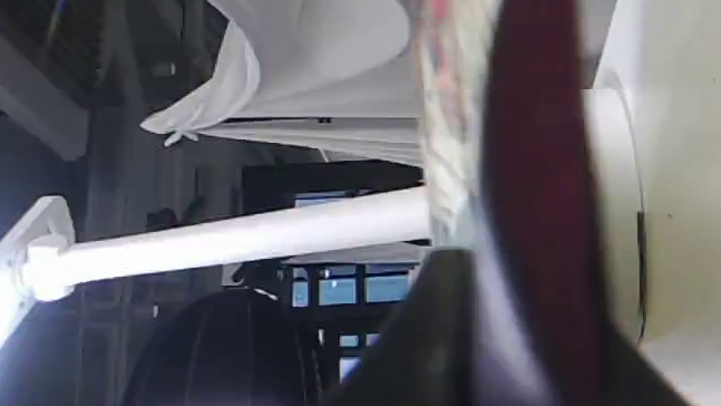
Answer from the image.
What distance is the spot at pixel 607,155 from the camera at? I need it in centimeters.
50.4cm

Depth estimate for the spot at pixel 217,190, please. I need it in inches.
259.9in

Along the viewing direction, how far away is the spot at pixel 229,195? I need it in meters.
6.631m

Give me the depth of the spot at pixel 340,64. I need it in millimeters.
2568mm

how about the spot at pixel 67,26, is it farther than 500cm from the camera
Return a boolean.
True

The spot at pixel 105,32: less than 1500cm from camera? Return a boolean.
True

